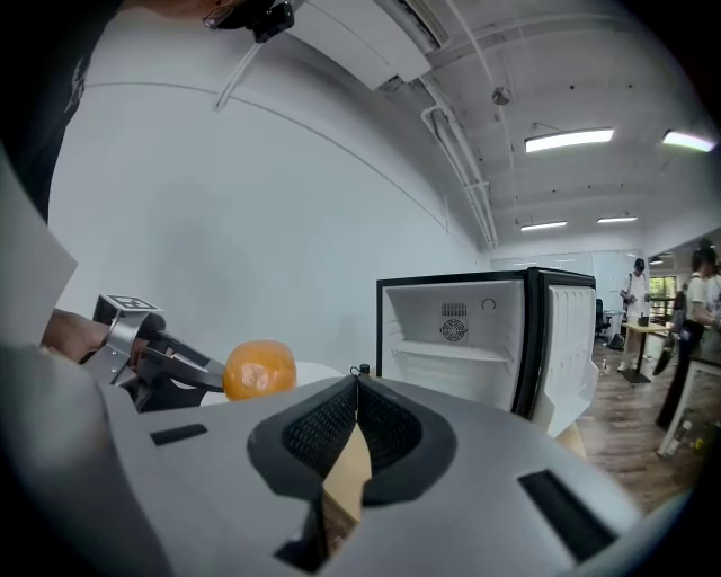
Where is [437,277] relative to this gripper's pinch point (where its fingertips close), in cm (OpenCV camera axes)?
(19.8, -8.1, 29.8)

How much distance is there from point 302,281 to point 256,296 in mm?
196

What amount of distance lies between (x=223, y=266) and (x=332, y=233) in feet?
1.628

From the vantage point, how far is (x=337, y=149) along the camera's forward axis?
828 millimetres

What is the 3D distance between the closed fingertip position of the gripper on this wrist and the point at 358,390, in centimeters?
1.5

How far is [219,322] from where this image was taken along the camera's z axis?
1.491ft

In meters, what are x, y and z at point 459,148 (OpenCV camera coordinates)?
(1.036, -1.493, 1.349)

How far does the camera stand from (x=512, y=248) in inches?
134.74

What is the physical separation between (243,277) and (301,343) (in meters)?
0.338

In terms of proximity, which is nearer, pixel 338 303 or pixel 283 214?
pixel 283 214

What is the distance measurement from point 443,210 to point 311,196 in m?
1.966

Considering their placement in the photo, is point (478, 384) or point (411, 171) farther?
point (411, 171)

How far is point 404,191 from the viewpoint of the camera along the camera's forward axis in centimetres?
133.2

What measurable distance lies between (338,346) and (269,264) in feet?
1.582

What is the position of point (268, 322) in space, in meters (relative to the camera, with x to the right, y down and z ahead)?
(-0.340, 0.125, 0.575)

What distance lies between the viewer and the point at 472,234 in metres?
3.365

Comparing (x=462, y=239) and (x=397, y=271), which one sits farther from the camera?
(x=462, y=239)

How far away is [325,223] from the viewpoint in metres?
0.770

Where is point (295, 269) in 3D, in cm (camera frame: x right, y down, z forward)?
(-26.6, -7.7, 66.2)

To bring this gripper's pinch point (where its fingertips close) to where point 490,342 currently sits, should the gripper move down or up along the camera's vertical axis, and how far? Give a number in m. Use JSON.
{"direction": "down", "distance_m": 0.121}

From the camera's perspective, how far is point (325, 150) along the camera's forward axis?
76.8 centimetres

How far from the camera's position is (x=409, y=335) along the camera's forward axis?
63.2 centimetres

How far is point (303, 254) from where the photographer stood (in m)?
0.691

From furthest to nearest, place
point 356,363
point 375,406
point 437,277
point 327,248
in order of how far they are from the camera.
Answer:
1. point 356,363
2. point 327,248
3. point 437,277
4. point 375,406

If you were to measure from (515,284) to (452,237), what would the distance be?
2280mm

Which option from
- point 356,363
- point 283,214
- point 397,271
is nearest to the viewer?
point 283,214

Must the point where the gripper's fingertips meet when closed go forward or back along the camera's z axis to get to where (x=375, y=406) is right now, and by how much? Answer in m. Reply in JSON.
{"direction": "back", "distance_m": 0.019}
